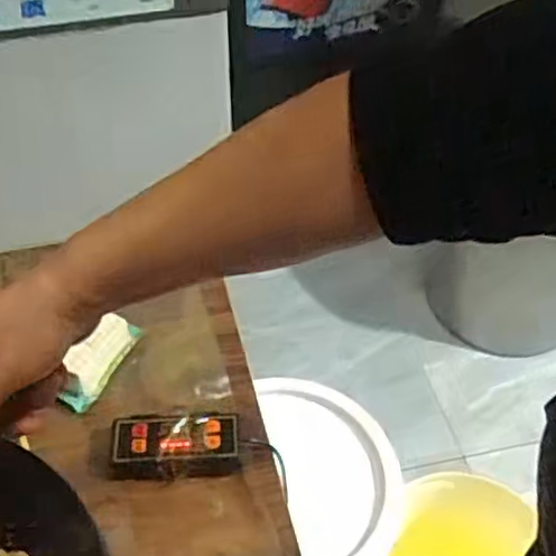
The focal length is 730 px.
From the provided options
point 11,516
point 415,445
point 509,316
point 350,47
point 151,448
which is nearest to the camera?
point 11,516

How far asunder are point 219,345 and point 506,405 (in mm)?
1089

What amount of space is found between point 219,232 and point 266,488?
13.43 inches

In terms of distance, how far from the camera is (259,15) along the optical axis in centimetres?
192.2

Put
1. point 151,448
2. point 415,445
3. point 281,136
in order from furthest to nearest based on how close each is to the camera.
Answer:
point 415,445 → point 151,448 → point 281,136

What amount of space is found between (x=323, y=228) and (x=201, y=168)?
83 millimetres

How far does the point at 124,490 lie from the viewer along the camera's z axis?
68.7cm

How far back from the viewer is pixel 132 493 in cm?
68.7

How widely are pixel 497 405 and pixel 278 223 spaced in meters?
1.39

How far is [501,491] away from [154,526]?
913 millimetres

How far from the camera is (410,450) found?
1.60 m

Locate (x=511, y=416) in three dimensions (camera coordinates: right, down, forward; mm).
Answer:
(535, 321, 1686)

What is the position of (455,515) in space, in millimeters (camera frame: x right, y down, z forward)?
(327, 439, 1340)

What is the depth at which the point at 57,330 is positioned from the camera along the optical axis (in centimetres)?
44.9

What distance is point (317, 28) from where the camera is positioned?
79.24 inches

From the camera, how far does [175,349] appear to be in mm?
815

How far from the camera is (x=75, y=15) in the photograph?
1.44 meters

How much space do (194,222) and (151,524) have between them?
348 millimetres

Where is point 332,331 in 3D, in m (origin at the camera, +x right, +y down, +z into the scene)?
(0.137, 0.138, 1.857)

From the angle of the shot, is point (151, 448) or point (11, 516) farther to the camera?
point (151, 448)

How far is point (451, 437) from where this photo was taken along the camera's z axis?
163.4cm

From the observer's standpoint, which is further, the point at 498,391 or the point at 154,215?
the point at 498,391

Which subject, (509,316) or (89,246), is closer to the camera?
(89,246)
